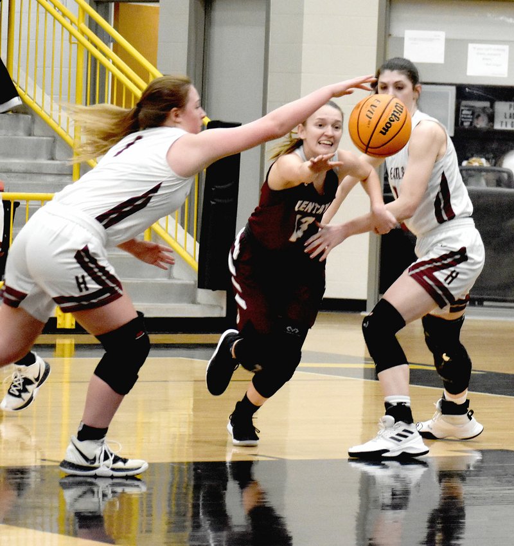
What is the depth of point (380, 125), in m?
8.402
